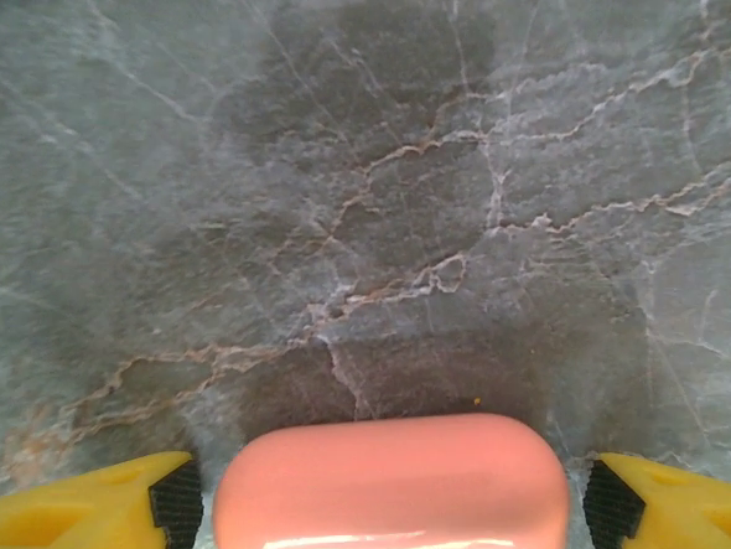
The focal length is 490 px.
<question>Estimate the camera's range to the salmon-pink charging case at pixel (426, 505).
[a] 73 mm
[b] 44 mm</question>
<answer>a</answer>
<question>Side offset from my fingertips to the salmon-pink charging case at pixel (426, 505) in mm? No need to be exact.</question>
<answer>Right by 5 mm</answer>
